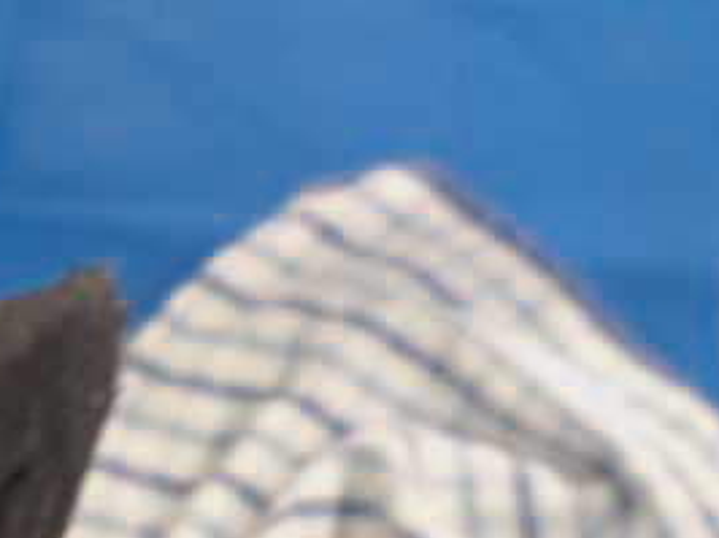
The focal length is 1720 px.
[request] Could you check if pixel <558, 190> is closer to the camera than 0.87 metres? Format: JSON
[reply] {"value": true}
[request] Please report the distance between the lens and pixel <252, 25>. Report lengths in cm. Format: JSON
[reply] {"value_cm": 54.7}
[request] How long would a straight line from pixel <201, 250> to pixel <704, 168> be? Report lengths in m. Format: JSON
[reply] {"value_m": 0.151}
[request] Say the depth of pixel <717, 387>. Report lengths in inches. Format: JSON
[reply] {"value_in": 18.6}
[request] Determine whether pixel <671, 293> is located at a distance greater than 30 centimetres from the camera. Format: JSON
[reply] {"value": true}
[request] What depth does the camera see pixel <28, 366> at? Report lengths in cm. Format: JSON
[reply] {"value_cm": 14.0}
